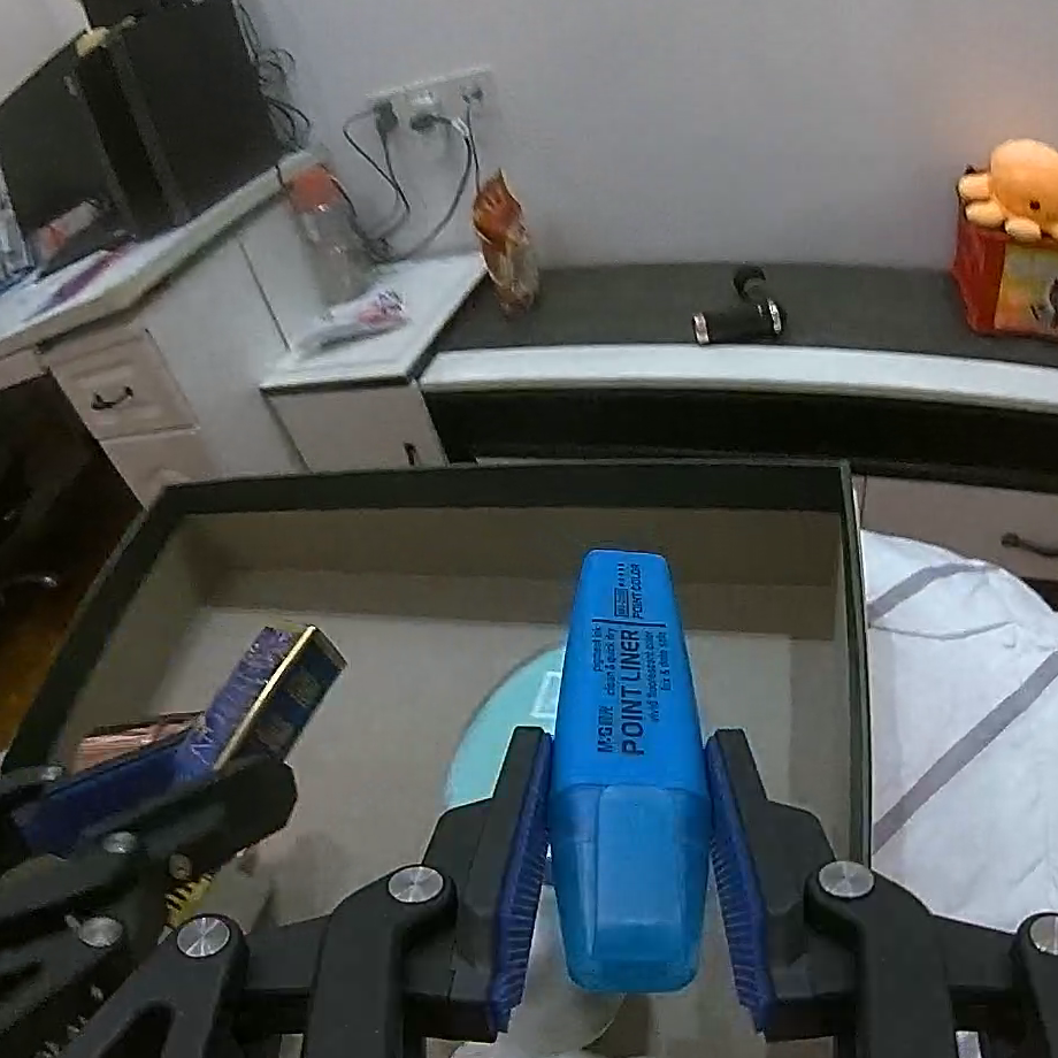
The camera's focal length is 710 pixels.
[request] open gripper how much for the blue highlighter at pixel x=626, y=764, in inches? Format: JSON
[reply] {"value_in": 0.9}
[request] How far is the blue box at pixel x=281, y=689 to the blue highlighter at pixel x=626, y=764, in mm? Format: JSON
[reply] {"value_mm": 90}
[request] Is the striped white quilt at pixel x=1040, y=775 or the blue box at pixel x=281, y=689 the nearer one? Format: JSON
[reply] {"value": "blue box"}
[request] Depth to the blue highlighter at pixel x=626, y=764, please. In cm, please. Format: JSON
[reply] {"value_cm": 10.5}
